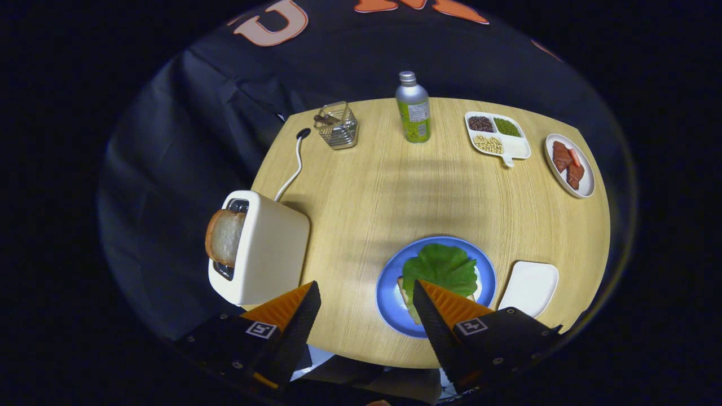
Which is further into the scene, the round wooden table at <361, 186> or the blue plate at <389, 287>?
round wooden table
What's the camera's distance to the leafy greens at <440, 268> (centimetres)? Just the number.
27.2
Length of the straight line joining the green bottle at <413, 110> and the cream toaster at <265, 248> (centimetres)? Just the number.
38.2
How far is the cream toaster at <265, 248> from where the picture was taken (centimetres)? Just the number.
26.9
